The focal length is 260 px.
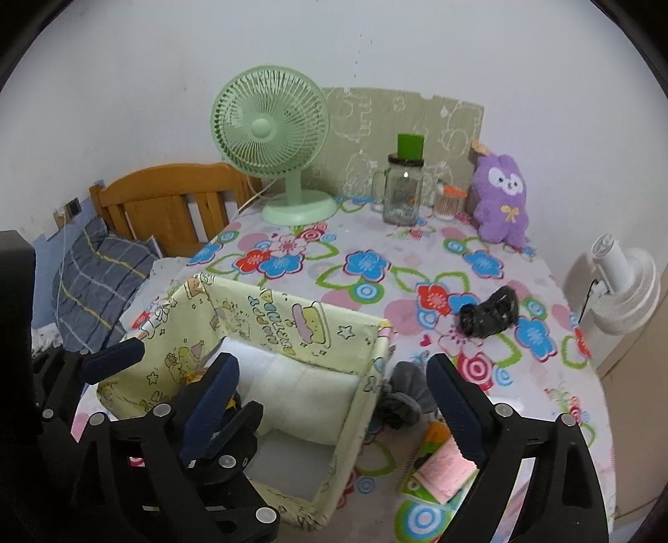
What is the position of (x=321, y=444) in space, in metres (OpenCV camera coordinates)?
(-0.009, 0.135, 0.190)

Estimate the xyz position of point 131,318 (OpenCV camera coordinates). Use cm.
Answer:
(-43.0, 7.0, 42.7)

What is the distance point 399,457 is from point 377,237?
1.211ft

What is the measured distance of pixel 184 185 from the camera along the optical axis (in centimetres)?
66.0

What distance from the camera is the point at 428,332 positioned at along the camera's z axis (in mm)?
292

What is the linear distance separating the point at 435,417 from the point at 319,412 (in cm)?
11.3

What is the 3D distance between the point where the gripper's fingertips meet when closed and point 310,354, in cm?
10.5

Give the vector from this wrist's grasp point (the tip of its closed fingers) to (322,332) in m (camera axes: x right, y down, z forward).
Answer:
(-0.009, 0.001, 0.077)

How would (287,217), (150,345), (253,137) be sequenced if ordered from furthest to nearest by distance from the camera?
(287,217)
(253,137)
(150,345)

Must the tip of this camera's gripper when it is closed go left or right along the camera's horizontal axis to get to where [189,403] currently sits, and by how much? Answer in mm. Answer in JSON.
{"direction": "left", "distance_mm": 50}

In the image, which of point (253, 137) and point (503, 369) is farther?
point (253, 137)

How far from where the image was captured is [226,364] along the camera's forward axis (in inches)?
3.93

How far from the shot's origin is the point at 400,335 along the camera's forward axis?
0.291 m

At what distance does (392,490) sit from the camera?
6.31 inches

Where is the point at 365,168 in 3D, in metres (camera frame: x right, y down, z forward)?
(0.082, -0.284, 0.572)

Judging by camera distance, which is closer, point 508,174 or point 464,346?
point 464,346

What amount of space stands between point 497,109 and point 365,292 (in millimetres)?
522

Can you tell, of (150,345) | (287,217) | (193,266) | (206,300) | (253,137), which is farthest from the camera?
(287,217)

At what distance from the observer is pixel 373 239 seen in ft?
1.501

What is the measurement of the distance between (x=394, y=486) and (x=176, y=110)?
935 millimetres

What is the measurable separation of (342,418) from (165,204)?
0.884 m

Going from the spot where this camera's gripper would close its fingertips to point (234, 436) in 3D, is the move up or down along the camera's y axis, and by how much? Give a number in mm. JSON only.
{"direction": "down", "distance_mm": 28}

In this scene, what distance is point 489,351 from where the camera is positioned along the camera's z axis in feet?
0.861

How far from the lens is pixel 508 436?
0.053m

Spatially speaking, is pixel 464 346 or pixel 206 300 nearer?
pixel 206 300

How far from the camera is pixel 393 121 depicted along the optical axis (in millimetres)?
481

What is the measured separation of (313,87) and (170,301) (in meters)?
0.363
